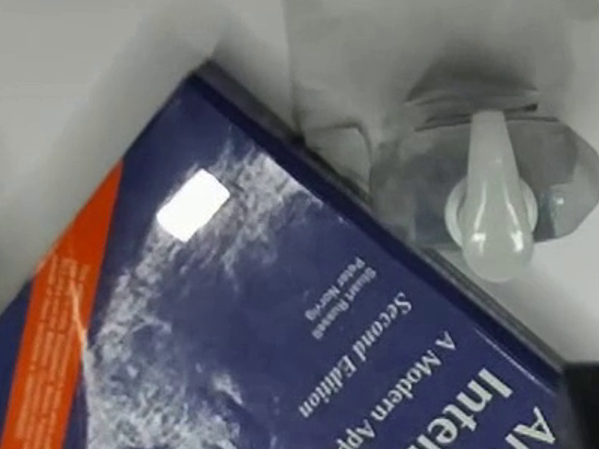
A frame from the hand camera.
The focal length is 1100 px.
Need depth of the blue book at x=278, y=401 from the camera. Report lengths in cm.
42.1

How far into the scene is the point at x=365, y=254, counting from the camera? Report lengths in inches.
15.9

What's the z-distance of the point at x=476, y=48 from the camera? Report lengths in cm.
42.6

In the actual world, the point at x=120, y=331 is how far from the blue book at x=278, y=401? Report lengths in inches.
2.6

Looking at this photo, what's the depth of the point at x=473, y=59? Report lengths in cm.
42.7

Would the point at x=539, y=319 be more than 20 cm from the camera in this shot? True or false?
true

